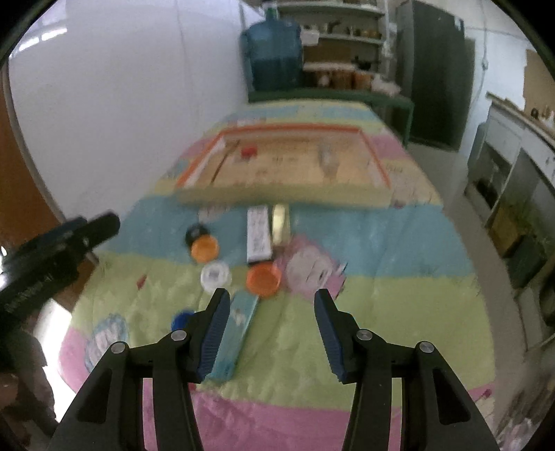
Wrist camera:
For the white cap at (215, 275) and the teal box at (235, 333), whose distance to the camera is larger? Answer: white cap
From the camera, how far is the orange cap at (263, 279) (inches)? Answer: 7.6
Which object lies further away from the lens, the spot at pixel (141, 239) or the spot at pixel (280, 291)? Answer: spot at pixel (141, 239)
Check if the spot at pixel (450, 170) is closer to camera than the spot at pixel (359, 238). Yes or no? Answer: no
Measured from the camera, is the spot at pixel (143, 239) farther than the spot at pixel (347, 162)? Yes or no? Answer: no
What is the distance between the camera and the spot at pixel (351, 296) (inches)? Answer: 7.1
